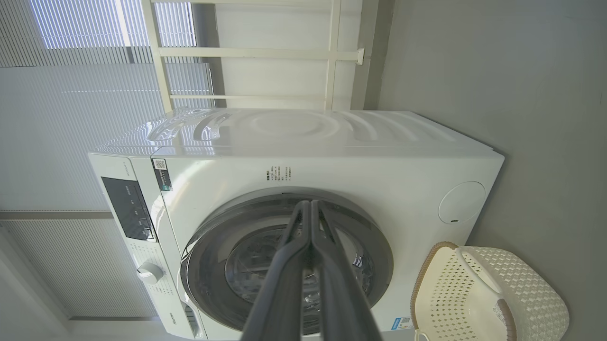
<question>please estimate depth for the washing machine @ [332, 156]
Give it in mm. A rough figure will do. Just the number.</question>
<answer>402</answer>
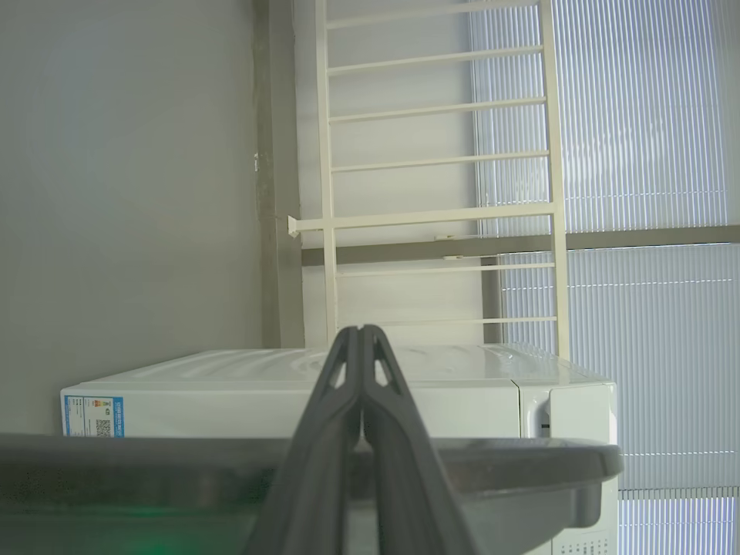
<question>please estimate depth for pixel [621, 370]
Give it in mm. A rough figure will do. Just the number.</question>
<answer>1133</answer>
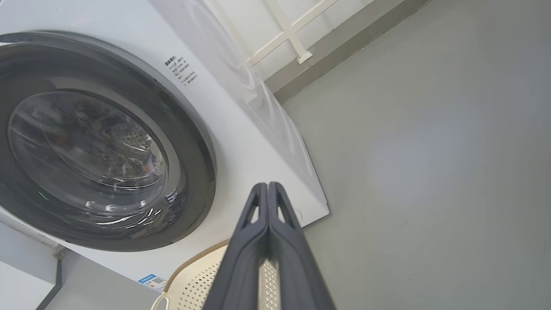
<question>please estimate depth for pixel [199, 150]
Give it in mm. A rough figure will do. Just the number.</question>
<answer>397</answer>
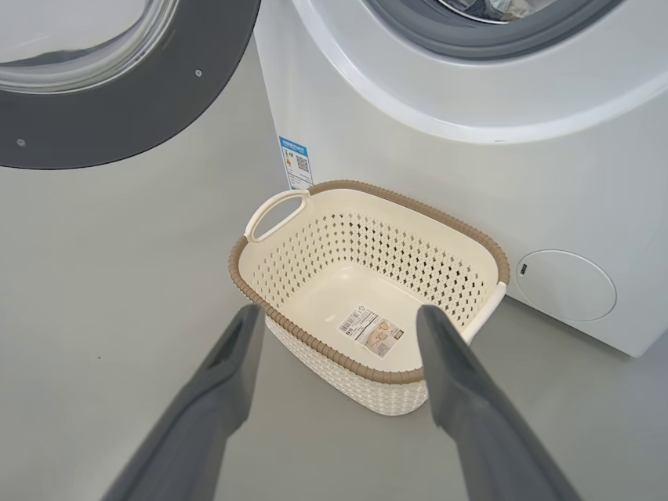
<question>please estimate depth for the door @ [60, 128]
Give it in mm. A rough figure will do. Just the number.</question>
<answer>372</answer>
